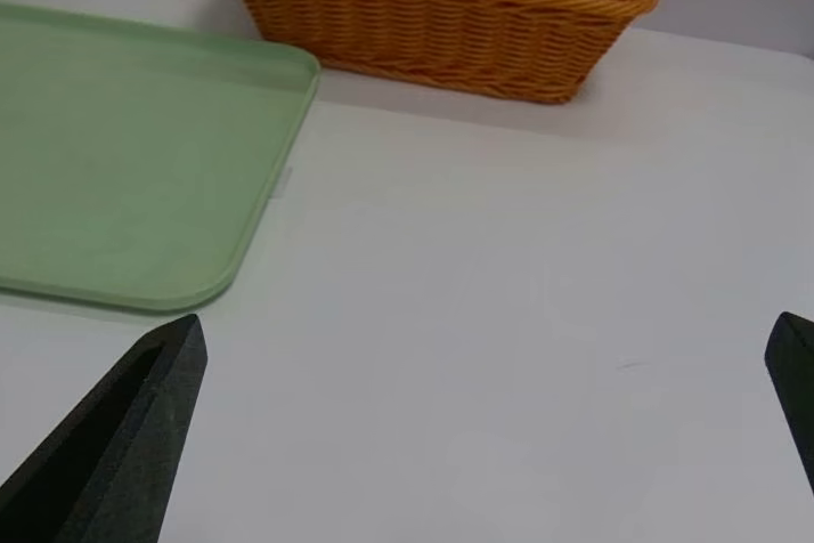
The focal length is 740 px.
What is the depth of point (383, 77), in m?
0.525
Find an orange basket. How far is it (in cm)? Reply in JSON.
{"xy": [437, 11], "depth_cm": 46.7}
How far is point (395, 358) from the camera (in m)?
0.344
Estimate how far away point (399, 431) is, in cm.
31.6
